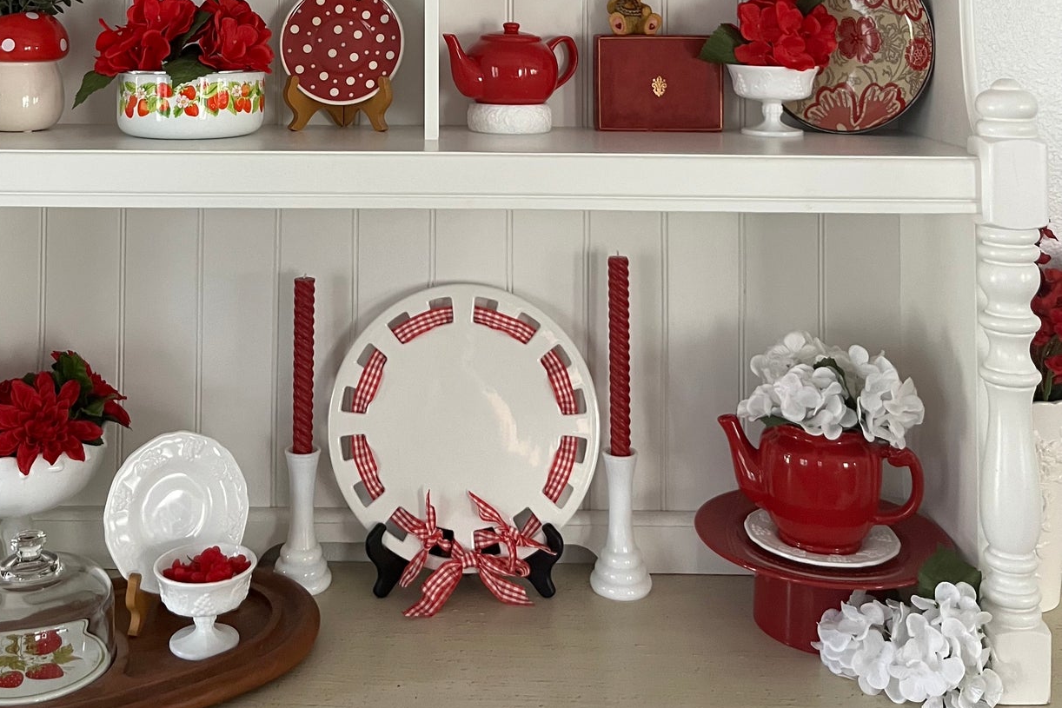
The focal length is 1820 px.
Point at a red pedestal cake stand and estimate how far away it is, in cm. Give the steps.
Pixel: (802, 583)
Edges: (696, 532), (916, 578)
Span in pixels = sqrt((916 - 696)^2 + (578 - 532)^2) = 225 px
Physical span ≈ 23.5 cm
Depth = focal length * physical span / span in pixels = 1820 * 23.5 / 225 = 190.1 cm
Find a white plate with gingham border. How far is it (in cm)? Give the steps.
Pixel: (462, 413)
Edges: (328, 431), (594, 400)
Span in pixels = sqrt((594 - 328)^2 + (431 - 400)^2) = 268 px
Physical span ≈ 30.4 cm
Depth = focal length * physical span / span in pixels = 1820 * 30.4 / 268 = 206.4 cm
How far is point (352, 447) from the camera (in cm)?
206.0
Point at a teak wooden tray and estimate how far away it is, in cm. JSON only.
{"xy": [116, 691], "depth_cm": 176.7}
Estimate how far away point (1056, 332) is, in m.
1.935
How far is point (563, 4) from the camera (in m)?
2.112
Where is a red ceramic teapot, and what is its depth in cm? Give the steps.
Pixel: (820, 484)
Edges: (731, 458), (916, 510)
Span in pixels = sqrt((916 - 731)^2 + (510 - 458)^2) = 192 px
Physical span ≈ 20.0 cm
Depth = focal length * physical span / span in pixels = 1820 * 20.0 / 192 = 189.6 cm
